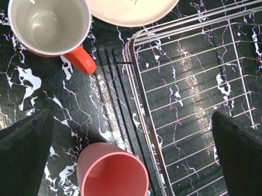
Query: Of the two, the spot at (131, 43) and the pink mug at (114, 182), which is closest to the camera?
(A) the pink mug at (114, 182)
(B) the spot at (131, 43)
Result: B
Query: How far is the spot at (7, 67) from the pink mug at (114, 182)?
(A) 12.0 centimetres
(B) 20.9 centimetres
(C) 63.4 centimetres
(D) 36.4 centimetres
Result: B
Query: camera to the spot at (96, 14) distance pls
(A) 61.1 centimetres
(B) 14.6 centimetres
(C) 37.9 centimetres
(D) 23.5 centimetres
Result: C
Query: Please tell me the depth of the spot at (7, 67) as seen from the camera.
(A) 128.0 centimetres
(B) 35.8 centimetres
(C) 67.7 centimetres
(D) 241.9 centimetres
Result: B
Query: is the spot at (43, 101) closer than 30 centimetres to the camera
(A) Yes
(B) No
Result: B
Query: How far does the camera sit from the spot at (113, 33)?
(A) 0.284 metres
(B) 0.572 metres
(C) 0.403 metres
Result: C
